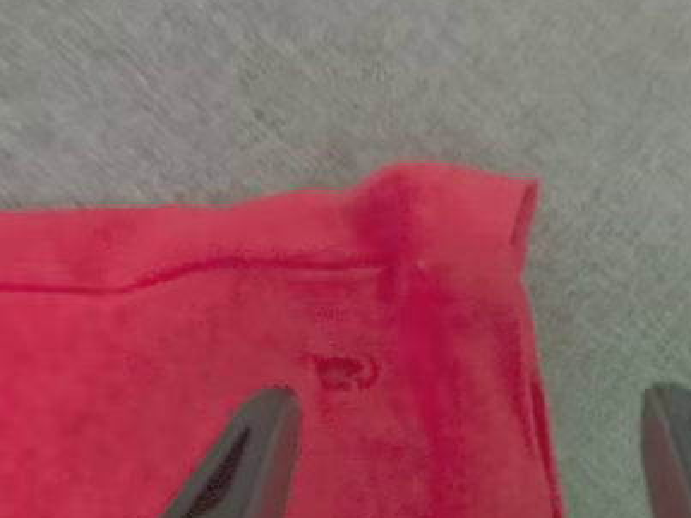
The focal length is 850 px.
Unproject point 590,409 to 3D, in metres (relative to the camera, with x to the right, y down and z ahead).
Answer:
(0.039, 0.024, 0.130)

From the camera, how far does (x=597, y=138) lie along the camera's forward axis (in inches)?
5.51

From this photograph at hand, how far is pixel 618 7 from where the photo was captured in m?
0.147

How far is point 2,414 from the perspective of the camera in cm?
14.2

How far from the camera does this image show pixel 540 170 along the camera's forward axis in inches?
5.43

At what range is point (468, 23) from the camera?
0.476 ft

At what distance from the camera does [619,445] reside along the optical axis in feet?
0.423

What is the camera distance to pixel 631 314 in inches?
5.23

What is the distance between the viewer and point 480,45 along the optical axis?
0.144 m

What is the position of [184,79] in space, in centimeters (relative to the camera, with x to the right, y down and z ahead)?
(-2.6, -2.9, 14.4)

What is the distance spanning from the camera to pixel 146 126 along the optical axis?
143 millimetres
